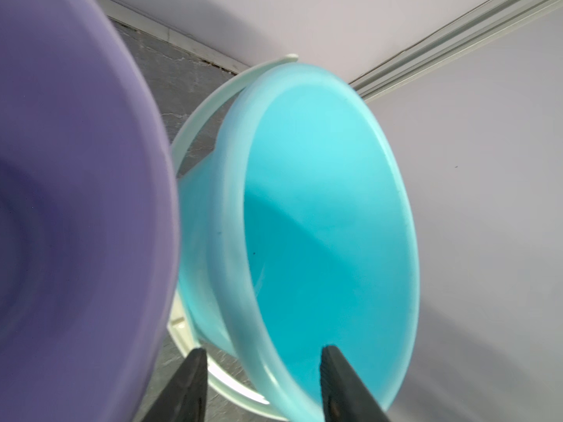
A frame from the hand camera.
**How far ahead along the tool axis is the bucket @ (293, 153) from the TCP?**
About 5.8 in

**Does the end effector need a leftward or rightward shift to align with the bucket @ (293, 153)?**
Right

